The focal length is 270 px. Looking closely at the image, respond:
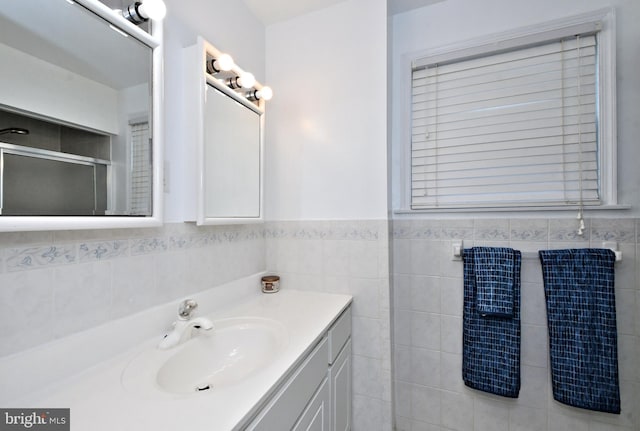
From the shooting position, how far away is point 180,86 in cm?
115

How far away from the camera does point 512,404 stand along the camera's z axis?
1.42 metres

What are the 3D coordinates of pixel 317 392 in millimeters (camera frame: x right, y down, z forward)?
(-10, 680, 1048)

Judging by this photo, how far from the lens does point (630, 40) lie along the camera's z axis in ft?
4.15

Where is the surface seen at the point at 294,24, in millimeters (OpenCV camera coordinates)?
(-156, -1168, 1668)

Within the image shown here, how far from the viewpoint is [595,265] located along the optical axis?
49.3 inches

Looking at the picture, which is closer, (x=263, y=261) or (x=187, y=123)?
(x=187, y=123)

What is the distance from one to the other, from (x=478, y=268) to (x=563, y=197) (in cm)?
53

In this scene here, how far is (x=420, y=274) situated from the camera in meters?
1.59

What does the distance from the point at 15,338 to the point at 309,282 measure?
46.1 inches

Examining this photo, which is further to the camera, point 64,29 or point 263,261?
point 263,261

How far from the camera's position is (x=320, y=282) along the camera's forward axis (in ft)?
5.22

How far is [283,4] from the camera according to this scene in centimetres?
156

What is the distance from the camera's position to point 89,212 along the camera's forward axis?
2.59 feet

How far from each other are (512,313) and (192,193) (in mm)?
1599

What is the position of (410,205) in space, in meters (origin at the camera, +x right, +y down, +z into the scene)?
(0.54, -0.06, 1.63)

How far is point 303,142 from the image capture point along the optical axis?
1.64 meters

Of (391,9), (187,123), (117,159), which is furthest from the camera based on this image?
(391,9)

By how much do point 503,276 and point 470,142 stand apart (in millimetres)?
735

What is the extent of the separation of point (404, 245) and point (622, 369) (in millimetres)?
1098

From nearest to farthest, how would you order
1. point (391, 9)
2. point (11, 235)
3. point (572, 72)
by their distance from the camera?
1. point (11, 235)
2. point (572, 72)
3. point (391, 9)

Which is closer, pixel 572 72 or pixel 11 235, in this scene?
pixel 11 235

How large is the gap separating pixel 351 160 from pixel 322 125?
0.28 metres
